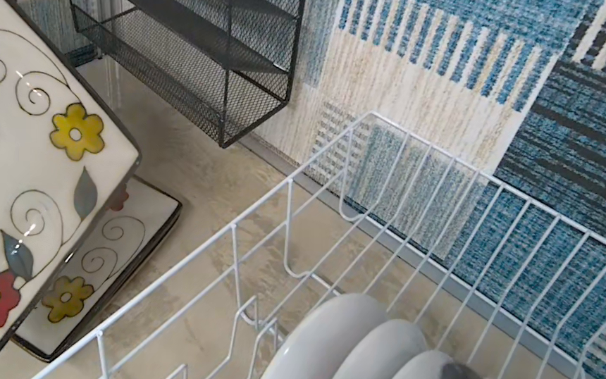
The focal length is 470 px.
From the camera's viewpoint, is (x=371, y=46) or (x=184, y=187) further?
(x=184, y=187)

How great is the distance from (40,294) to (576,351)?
1.747 ft

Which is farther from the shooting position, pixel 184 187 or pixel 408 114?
pixel 184 187

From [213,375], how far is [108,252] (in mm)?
157

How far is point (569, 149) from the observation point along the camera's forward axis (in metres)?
0.493

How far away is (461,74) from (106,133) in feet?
1.171

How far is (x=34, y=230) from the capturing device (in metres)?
0.360

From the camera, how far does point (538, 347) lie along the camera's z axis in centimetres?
55.9

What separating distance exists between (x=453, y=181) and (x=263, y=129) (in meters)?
0.268

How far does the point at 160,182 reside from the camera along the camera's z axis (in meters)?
0.605

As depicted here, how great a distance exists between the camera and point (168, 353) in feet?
1.515

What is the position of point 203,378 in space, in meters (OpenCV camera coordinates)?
(-0.096, 0.162, 0.455)

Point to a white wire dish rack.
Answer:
(485, 236)

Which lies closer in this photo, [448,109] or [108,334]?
[108,334]

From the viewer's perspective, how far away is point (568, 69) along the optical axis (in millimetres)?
460

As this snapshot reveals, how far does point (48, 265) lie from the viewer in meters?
0.368

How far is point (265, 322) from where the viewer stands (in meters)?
0.509

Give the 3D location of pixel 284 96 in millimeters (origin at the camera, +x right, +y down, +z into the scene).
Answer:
(-27, -113, 616)
